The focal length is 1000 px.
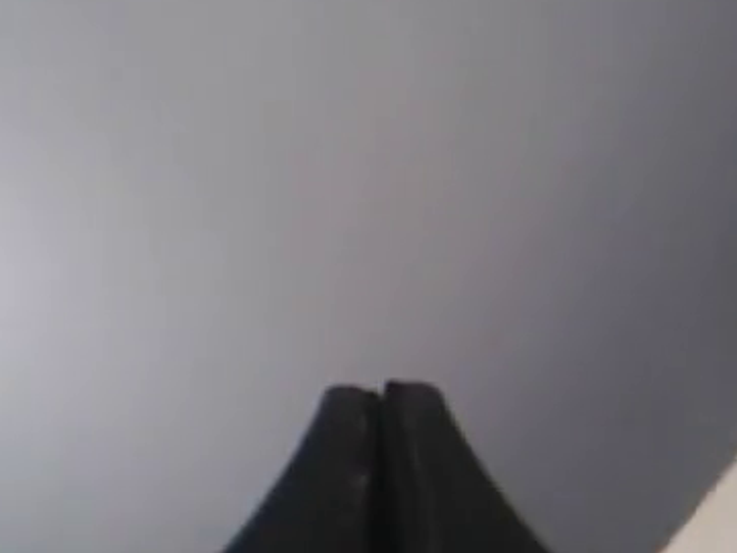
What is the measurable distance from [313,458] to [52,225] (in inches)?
32.33

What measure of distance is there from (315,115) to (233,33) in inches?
3.67

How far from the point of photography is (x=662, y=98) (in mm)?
793

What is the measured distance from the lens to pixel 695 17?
2.527 feet

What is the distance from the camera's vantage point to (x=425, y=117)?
0.817m

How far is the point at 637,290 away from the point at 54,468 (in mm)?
549

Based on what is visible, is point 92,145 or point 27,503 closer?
point 92,145

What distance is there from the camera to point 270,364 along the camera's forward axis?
89.9 cm

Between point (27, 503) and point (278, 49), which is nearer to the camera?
point (278, 49)

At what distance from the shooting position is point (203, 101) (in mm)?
826

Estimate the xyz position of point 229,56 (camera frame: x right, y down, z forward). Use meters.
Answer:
(-0.114, -0.180, 0.812)

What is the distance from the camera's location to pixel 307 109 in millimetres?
822

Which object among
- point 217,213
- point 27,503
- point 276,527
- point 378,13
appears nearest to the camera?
point 276,527

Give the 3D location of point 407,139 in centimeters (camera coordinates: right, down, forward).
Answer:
(3.2, -11.3, 82.4)

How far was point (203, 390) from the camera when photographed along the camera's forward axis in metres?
0.913

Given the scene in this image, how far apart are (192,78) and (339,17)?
132 millimetres

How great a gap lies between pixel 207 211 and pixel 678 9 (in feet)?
1.375

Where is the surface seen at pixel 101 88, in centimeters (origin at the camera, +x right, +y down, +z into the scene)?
(-22.2, -15.6, 83.1)

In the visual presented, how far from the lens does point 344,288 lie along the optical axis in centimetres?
87.1

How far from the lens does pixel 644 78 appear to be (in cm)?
79.0

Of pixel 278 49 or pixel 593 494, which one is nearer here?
pixel 278 49

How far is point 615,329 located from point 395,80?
283 millimetres

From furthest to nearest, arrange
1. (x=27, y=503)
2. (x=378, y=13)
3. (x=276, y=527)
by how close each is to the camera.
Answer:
(x=27, y=503) → (x=378, y=13) → (x=276, y=527)
